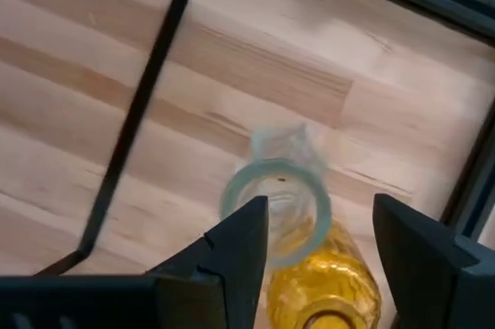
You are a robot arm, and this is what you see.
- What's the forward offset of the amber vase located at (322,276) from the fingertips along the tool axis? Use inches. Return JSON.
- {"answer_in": 1.2}
